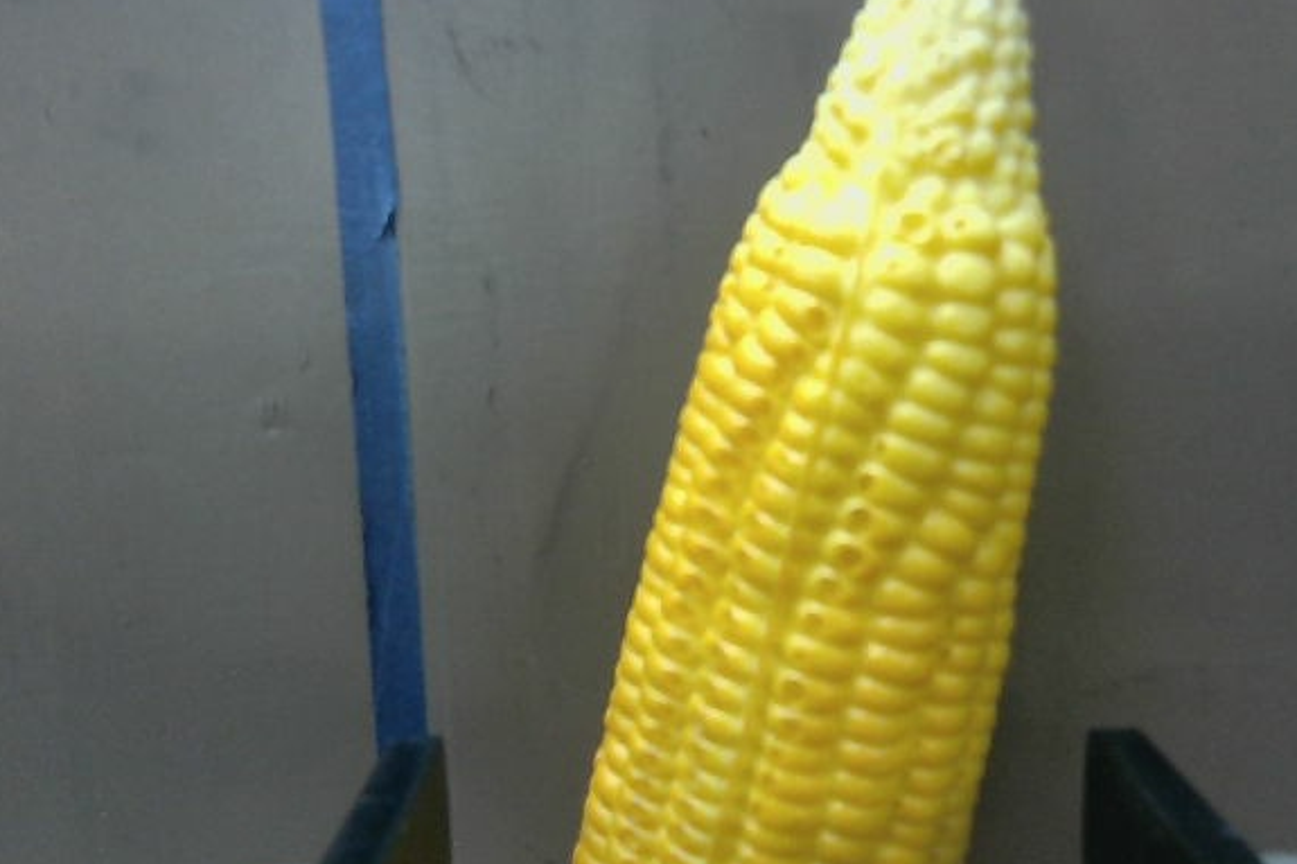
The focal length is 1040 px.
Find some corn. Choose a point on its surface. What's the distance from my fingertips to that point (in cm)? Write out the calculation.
Where the fingertips would meet: pixel (756, 757), depth ≈ 16.0 cm
Corn: pixel (801, 716), depth ≈ 11.6 cm
Forward = object depth − fingertip depth = 11.6 − 16.0 = -4.4 cm
Right of the fingertips ≈ 0.2 cm
Down from the fingertips ≈ -2.1 cm
Total distance = √(forward² + right² + down²) = √((-4.4)² + 0.2² + (-2.1)²) = 4.9 cm
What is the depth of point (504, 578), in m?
0.172
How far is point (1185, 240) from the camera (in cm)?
14.2
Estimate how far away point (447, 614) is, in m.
0.176
